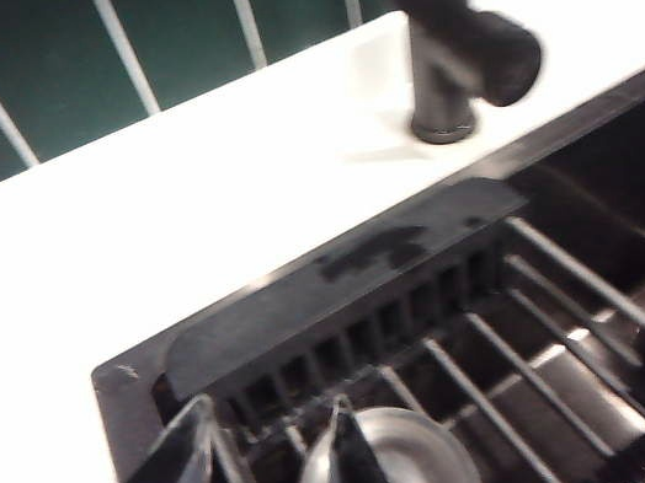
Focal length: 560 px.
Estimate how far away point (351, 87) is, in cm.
40.9
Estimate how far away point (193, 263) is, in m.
0.34
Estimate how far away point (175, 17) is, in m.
0.34
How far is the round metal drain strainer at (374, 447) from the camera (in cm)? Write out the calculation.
Physical span ≈ 7.5 cm
Edge pixels: (314, 447), (463, 447)
Span in the image = 463 - 314 = 149 px
Distance from the camera = focal length × physical span / span in the image = 560 × 7.5 / 149 = 28.2 cm
